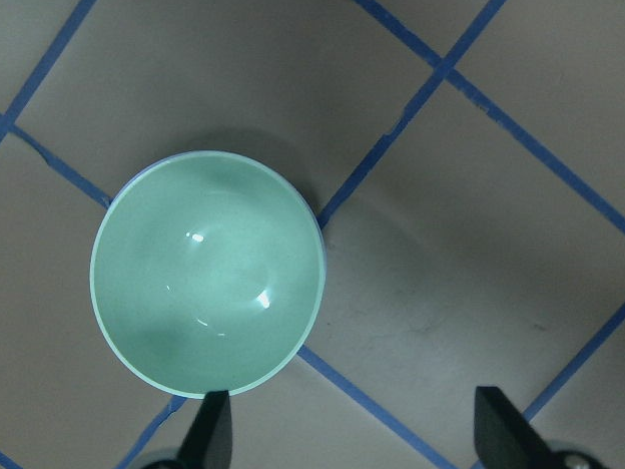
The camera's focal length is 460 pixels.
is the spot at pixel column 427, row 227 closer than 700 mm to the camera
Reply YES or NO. YES
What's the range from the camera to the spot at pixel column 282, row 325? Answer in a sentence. I'd estimate 328 mm.
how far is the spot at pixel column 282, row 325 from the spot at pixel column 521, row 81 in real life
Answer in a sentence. I'd say 255 mm.
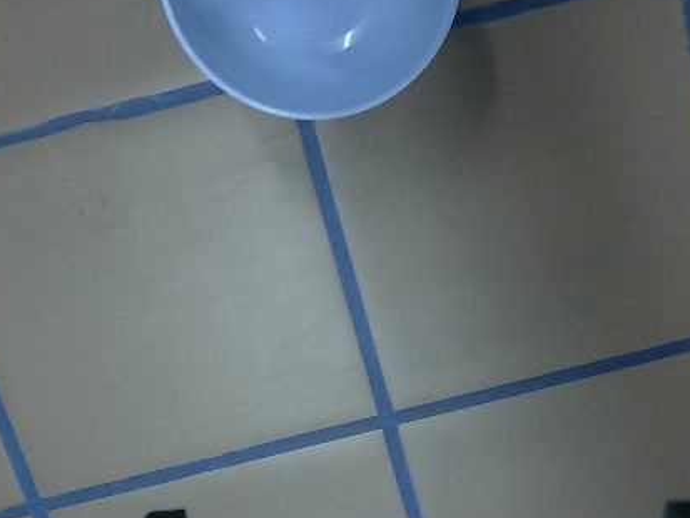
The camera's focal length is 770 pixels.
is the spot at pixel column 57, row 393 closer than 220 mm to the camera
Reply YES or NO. NO
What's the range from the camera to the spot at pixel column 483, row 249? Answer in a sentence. I'd estimate 486 mm.
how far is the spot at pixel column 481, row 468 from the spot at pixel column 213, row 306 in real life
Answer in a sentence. I'd say 210 mm.
